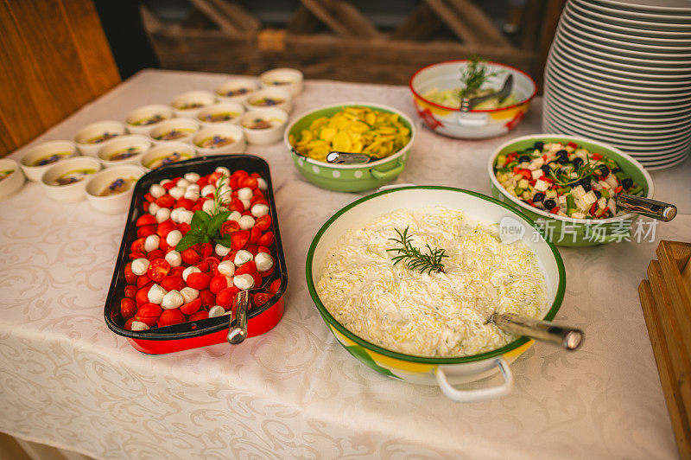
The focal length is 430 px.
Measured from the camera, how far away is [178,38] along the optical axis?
365cm

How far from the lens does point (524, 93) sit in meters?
1.45

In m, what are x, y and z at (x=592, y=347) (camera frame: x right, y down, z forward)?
(0.46, 0.22, 0.81)

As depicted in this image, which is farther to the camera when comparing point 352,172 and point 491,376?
point 352,172

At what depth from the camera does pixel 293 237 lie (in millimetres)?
1098

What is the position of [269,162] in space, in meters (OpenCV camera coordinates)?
(-0.24, -0.22, 1.38)

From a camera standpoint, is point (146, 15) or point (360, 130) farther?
point (146, 15)

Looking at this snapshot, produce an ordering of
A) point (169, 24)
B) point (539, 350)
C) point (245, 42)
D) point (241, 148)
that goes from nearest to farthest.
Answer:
point (539, 350) < point (241, 148) < point (245, 42) < point (169, 24)

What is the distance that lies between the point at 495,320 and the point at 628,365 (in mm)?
285

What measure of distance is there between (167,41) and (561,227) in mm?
3822

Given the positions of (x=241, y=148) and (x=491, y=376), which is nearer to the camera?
(x=491, y=376)

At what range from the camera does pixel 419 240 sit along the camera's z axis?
903 mm

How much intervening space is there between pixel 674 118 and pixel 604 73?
22cm

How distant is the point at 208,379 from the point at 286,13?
390cm

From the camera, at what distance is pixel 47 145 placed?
1409 mm

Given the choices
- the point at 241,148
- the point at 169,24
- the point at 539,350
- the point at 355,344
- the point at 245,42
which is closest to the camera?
the point at 355,344

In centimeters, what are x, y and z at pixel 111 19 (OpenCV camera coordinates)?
(-98, -88, 179)

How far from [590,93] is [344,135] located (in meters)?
0.66

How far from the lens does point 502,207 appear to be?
36.4 inches

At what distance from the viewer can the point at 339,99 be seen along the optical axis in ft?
5.61

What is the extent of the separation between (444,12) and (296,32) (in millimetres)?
1155

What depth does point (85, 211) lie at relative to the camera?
123 cm

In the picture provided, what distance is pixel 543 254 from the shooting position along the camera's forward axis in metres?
0.83
